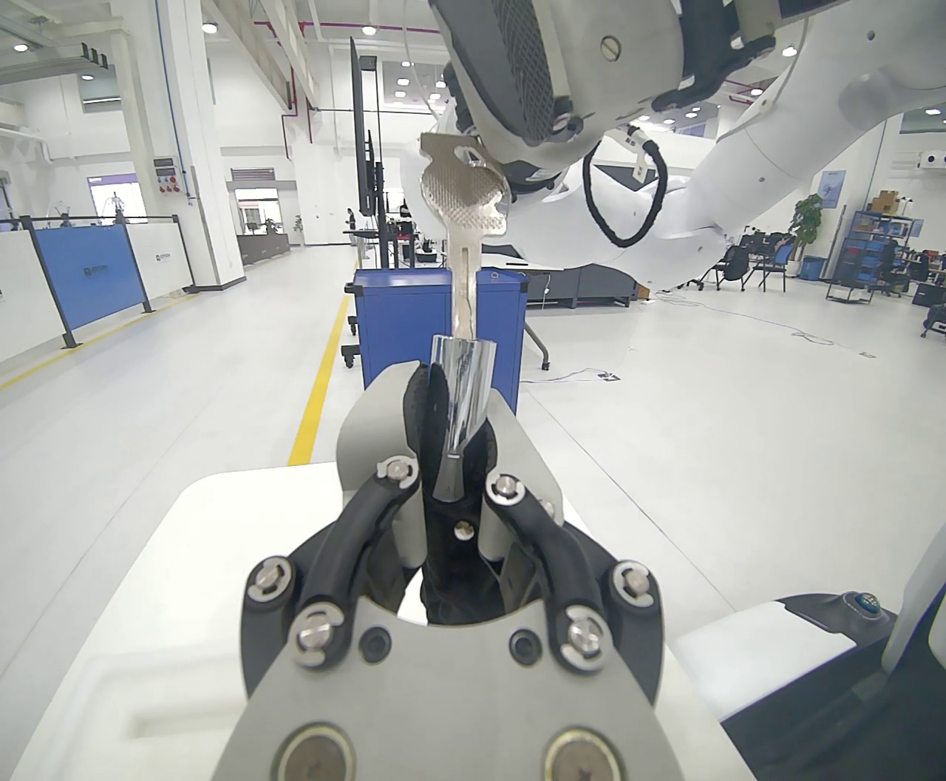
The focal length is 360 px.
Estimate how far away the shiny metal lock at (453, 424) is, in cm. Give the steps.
Real size ≈ 5.1 cm
Edge pixels: (443, 501), (465, 339)
Size in the image = √((465 − 443)² + (501 − 339)²) = 163 px
Distance = focal length × real size ÷ size in the image = 360 × 5.1 ÷ 163 = 11.3 cm
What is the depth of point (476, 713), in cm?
5.2
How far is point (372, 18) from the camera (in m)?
4.647
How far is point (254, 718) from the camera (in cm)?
5.0
